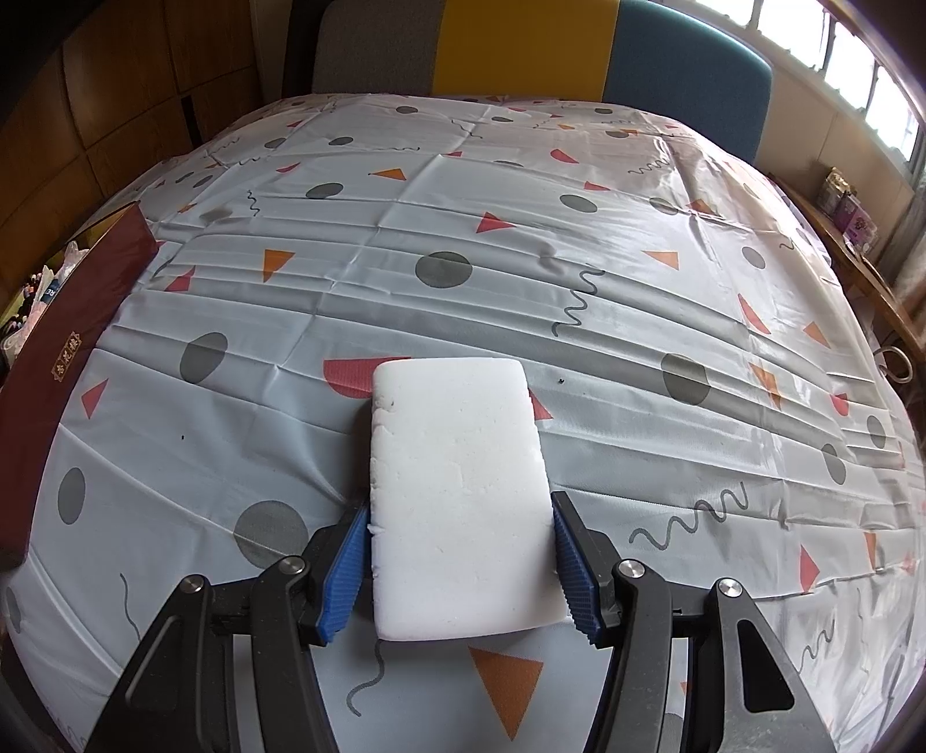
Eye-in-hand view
Ignore everything else; how wide is the white foam block? Round it. 2 inches
From this vantage point, how far off is the white foam block? Round it. 4 inches
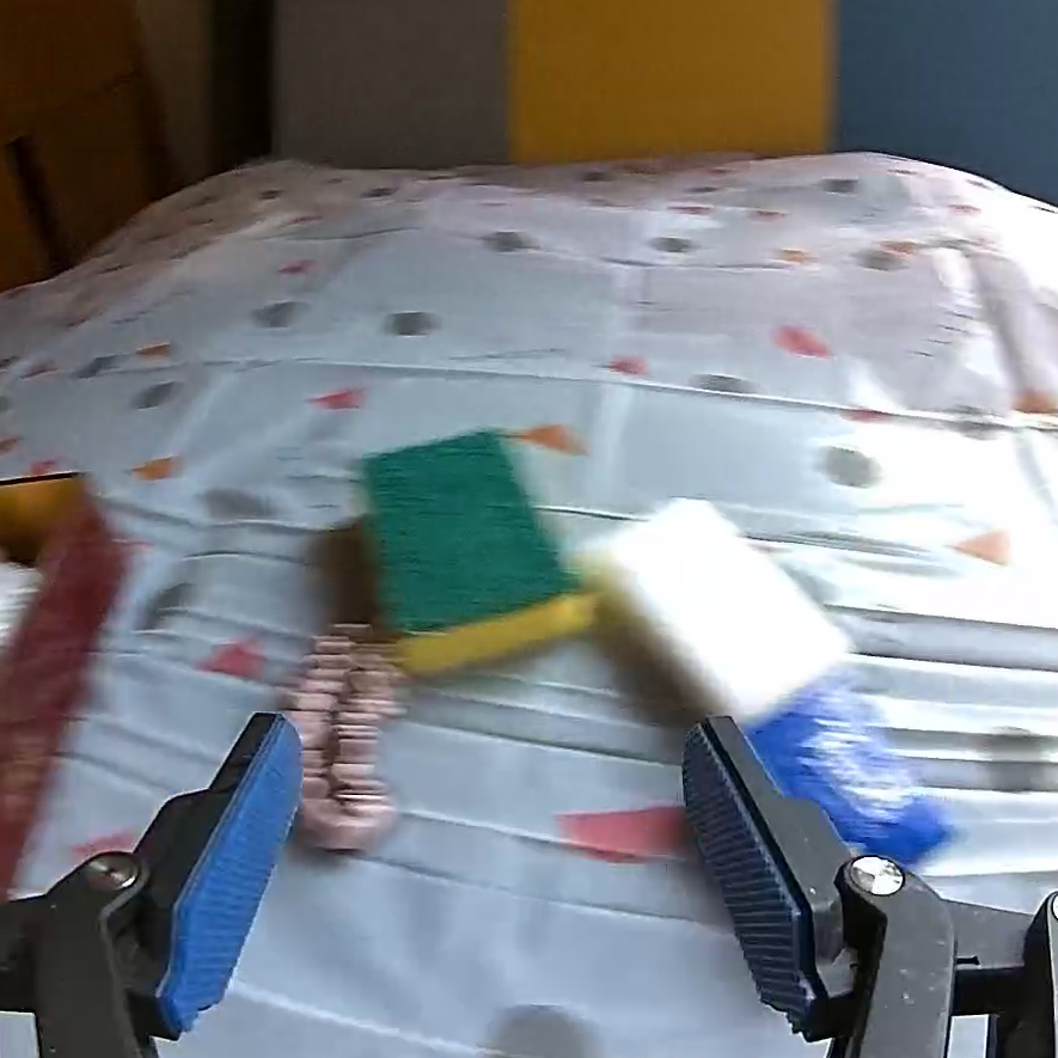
From this vantage point, how far off is the sponge at <471, 580>? Round it. 10 inches
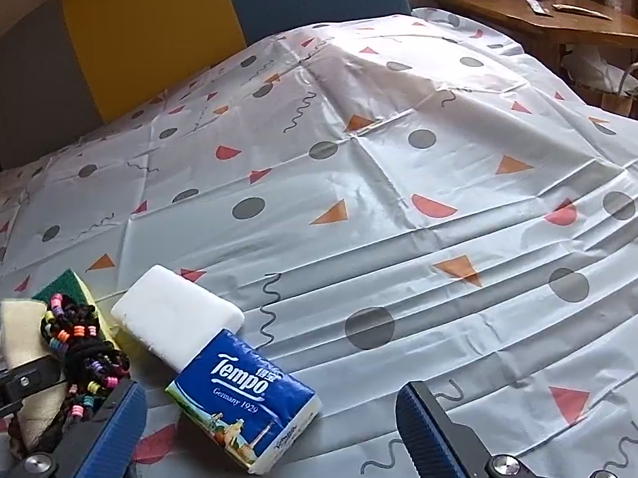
From this vantage point, how far off is the patterned sheet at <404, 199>? Round it. 11 inches
